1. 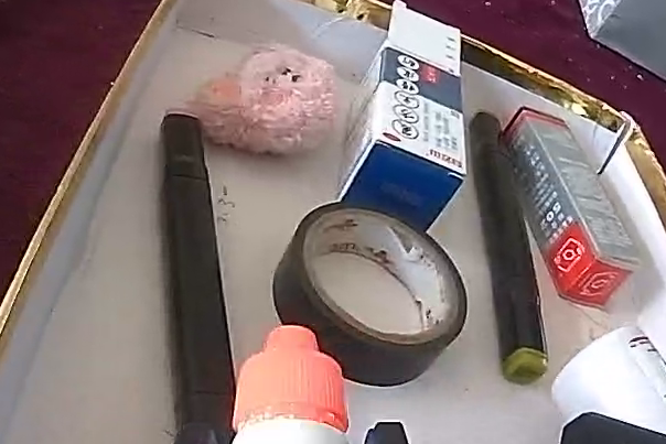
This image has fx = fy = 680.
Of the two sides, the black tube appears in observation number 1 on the right.
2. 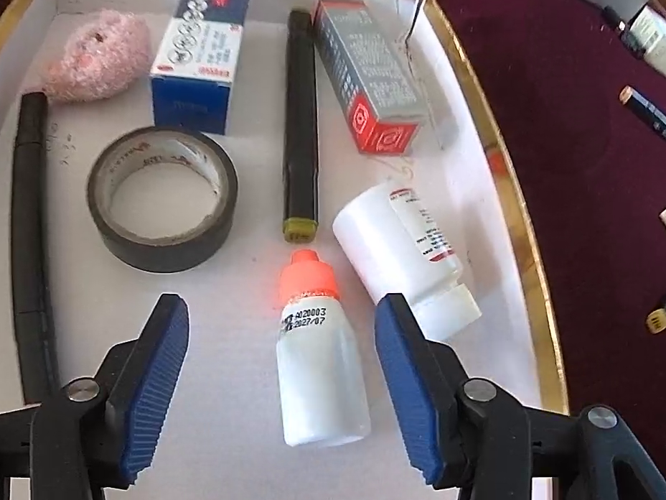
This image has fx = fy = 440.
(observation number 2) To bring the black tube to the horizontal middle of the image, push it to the right.
